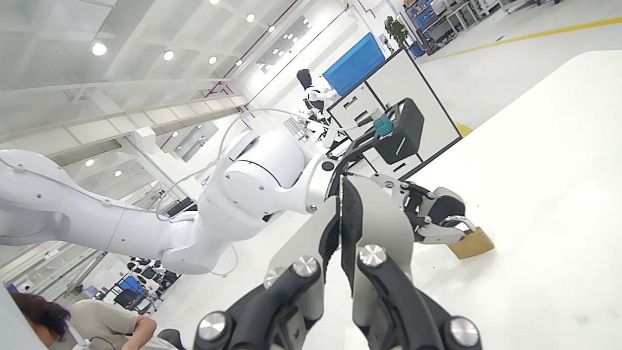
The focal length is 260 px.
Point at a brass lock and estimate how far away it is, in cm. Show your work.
Position in the image: (475, 242)
Edge pixels: (450, 249), (477, 227)
Size in the image = √((477 − 450)² + (249 − 227)²) = 35 px
True size ≈ 4.0 cm
Distance = focal length × true size / size in the image = 260 × 4.0 / 35 = 29.7 cm
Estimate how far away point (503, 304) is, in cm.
23.6
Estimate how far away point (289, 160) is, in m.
0.322
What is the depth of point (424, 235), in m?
0.282
